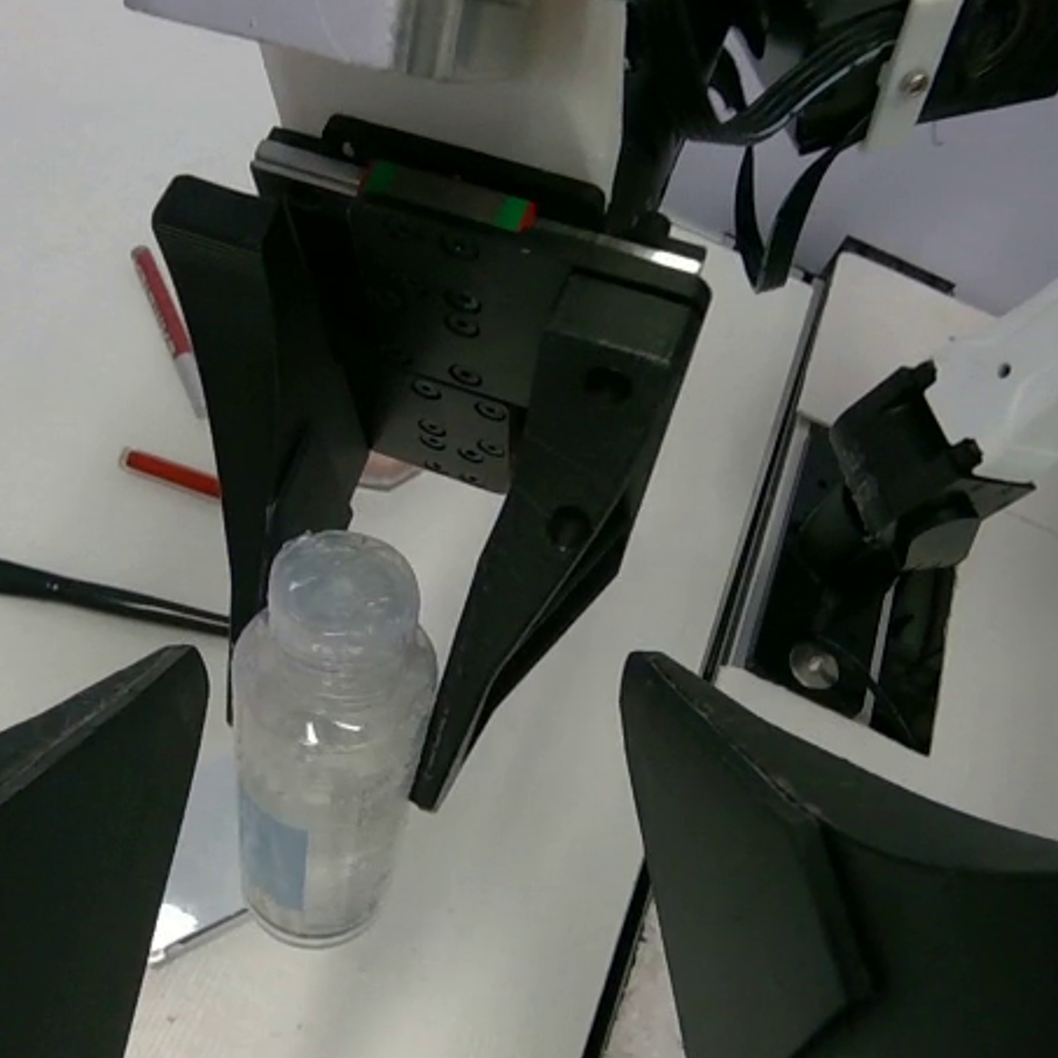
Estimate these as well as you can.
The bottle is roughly 4 centimetres across.
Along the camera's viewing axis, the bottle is 16 centimetres out.
